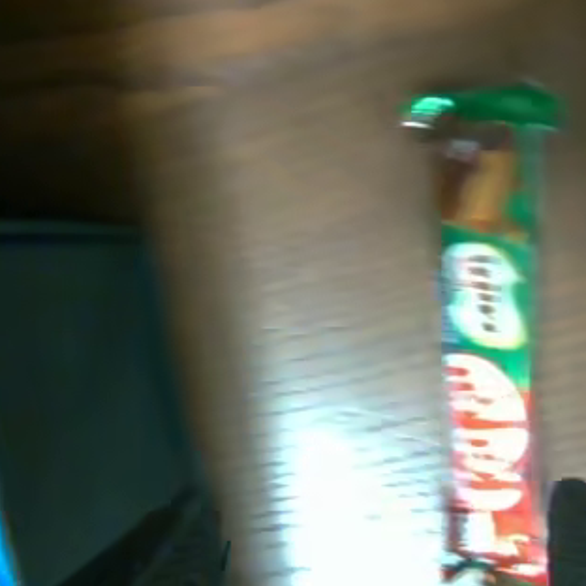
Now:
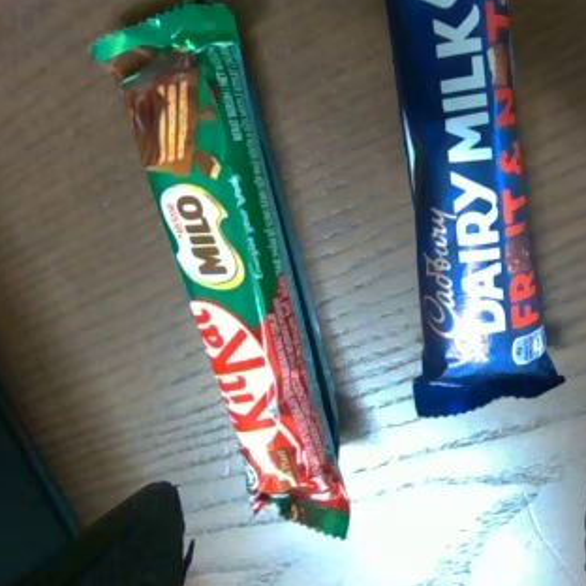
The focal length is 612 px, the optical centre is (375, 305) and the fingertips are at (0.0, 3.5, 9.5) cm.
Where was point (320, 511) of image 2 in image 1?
[516, 583]
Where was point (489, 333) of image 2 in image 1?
out of view
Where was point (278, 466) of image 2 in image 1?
[499, 531]
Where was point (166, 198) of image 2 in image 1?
[454, 251]
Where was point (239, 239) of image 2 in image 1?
[526, 305]
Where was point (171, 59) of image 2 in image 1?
[490, 131]
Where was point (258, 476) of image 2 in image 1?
[471, 536]
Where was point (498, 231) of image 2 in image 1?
out of view
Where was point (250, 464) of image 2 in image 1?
[466, 523]
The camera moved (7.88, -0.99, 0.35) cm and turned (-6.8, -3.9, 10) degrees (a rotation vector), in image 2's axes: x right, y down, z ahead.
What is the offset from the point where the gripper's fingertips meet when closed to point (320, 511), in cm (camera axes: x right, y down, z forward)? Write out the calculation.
Same point in image 1: (516, 583)
Lens distortion: small
Corrected for the turn = (516, 583) rotated by (6.8, 3.9, -10) degrees = (593, 473)
Shift in x = 593 - 320 = 273 px
Pixels from centre = 593 - 375 = 218 px
Depth = (focal length * move right - pixels from centre * move ahead) / shift = (612 * 7.88 - 218 * 0.35) / 273 = (4822.56 - 76.3) / 273 = 4746.26 / 273 = 17.4 cm
Right of the camera = (x - centre x) * depth / focal length = (320 - 375) * 17.4 / 612 = -1.6 cm
Down from the camera = (y - centre y) * depth / focal length = (511 - 305) * 17.4 / 612 = 5.9 cm
Offset = (right, down, depth) - fingertips = (-1.6, 5.9, 17.4) - (0.0, 3.5, 9.5) = (-1.6, 2.4, 7.9) cm
If I closed now, would that point be between the fingertips? no
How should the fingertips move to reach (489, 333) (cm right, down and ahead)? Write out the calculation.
Same point in image 1: out of view, so can't triangulate
Depth: about 15.0 cm
Right of the camera = (x - centre x) * depth / focal length = (489 - 375) * 15.0 / 612 = 2.8 cm
Down from the camera = (y - centre y) * depth / focal length = (333 - 305) * 15.0 / 612 = 0.7 cm
Offset = (right, down, depth) - fingertips = (2.8, 0.7, 15.0) - (0.0, 3.5, 9.5) = (2.8, -2.8, 5.5) cm
If I closed now, would that point be between the fingertips? no
